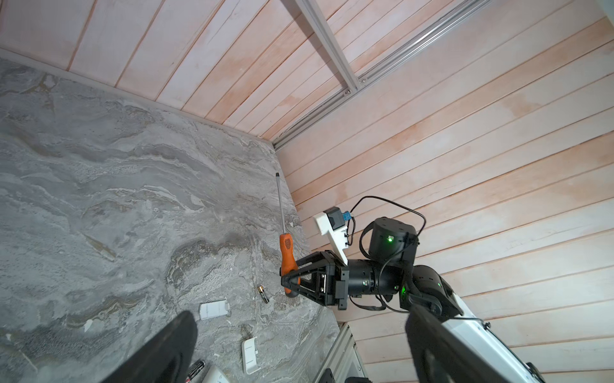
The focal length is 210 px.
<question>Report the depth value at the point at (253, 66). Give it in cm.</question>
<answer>55.0</answer>
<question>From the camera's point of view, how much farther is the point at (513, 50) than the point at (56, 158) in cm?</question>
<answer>27.5</answer>
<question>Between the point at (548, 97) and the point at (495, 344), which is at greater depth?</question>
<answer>point at (548, 97)</answer>
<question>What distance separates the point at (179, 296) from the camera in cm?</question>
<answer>37.7</answer>
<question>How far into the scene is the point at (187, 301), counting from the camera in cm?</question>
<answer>38.4</answer>
